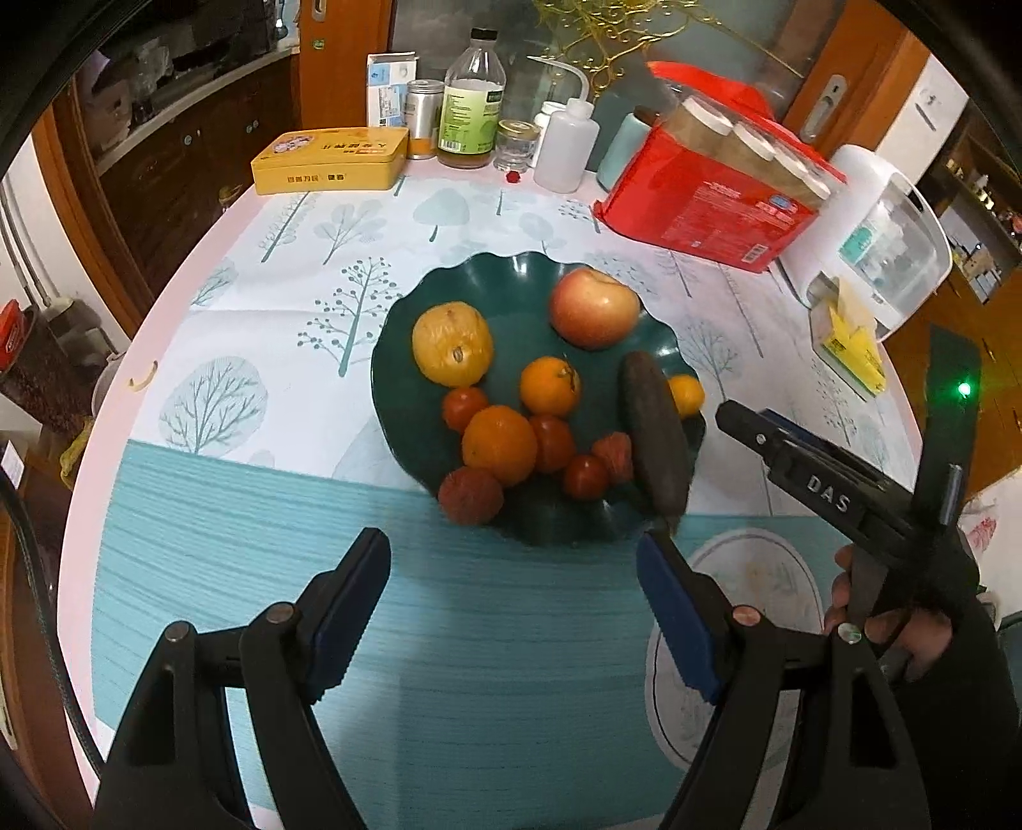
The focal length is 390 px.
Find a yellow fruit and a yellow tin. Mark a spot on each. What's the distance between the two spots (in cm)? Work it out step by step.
Yellow fruit: pixel (452, 345), depth ≈ 23.4 cm
Yellow tin: pixel (329, 160), depth ≈ 33.0 cm
Gap in the image plane ≈ 30.4 cm
Depth gap = 33.0 − 23.4 = 9.6 cm
Total distance = √(gap in the image plane² + depth gap²) = √(30.4² + 9.6²) = 31.9 cm
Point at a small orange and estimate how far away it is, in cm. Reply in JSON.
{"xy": [687, 396], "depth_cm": 26.9}
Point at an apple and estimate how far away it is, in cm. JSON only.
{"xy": [594, 308], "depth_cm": 26.3}
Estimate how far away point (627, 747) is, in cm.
18.5
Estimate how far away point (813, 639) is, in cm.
6.1
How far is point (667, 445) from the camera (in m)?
0.222
